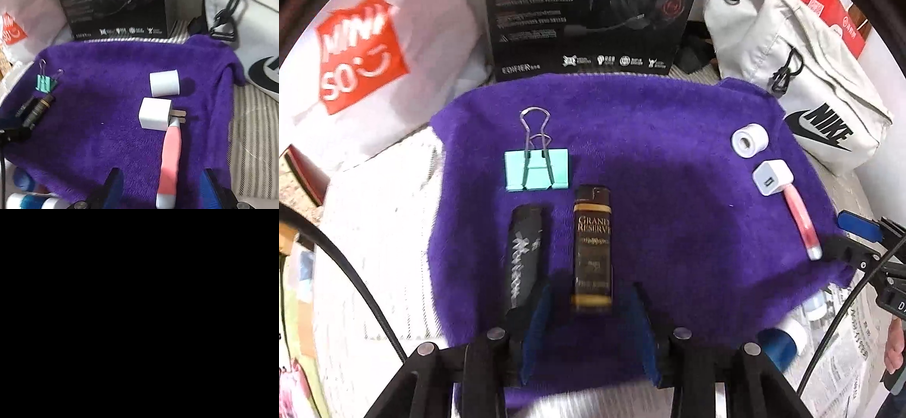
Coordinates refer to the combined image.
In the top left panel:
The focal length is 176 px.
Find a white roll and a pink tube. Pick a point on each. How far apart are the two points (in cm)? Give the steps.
White roll: at (165, 84), depth ≈ 18.8 cm
Pink tube: at (171, 158), depth ≈ 15.3 cm
Gap in the image plane ≈ 7.6 cm
Depth gap = 18.8 - 15.3 = 3.5 cm
Distance = √(gap in the image plane² + depth gap²) = √(7.6² + 3.5²) = 8.4 cm
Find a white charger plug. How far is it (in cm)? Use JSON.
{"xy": [155, 114], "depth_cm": 16.4}
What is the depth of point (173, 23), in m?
0.30
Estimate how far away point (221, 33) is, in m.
0.17
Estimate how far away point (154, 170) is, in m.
0.16
